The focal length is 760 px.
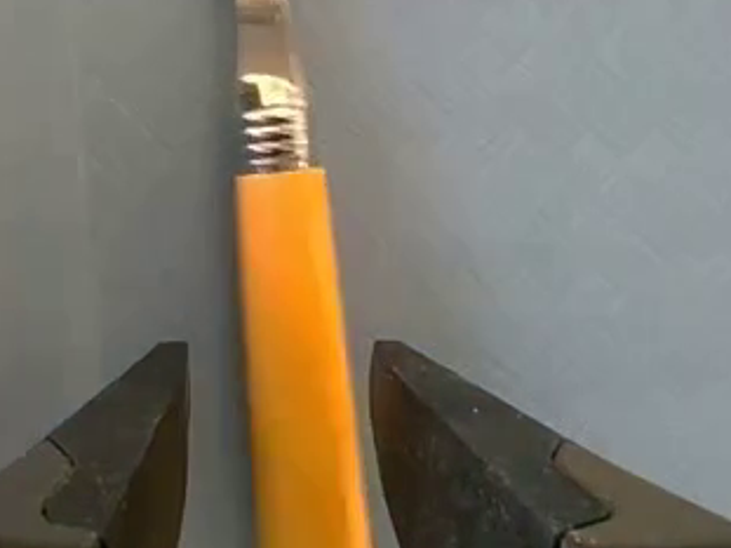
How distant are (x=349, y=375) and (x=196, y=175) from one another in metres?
0.039

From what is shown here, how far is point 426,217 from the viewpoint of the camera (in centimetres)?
13.2

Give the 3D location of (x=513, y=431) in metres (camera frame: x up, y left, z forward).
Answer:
(-0.016, -0.014, 0.082)

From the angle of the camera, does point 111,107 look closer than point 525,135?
Yes

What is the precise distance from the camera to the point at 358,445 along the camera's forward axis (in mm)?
127

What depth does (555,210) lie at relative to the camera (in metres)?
0.139

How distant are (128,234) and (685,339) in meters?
0.102

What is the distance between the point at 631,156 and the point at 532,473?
8.6cm

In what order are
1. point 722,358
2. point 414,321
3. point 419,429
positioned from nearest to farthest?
point 419,429 < point 414,321 < point 722,358

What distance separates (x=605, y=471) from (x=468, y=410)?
0.054 feet

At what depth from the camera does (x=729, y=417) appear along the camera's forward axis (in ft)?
0.511

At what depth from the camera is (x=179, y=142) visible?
4.55 inches

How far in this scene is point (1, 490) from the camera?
0.060 m

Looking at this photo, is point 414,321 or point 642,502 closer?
point 642,502

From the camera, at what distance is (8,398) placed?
0.109 meters

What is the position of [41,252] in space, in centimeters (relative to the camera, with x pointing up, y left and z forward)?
(0.3, 4.8, 10.7)

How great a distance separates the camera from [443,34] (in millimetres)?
129
